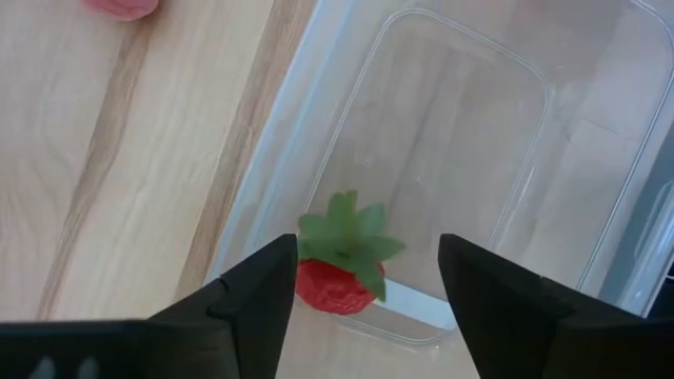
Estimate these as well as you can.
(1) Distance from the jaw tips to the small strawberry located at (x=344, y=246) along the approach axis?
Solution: About 2.4 cm, forward only.
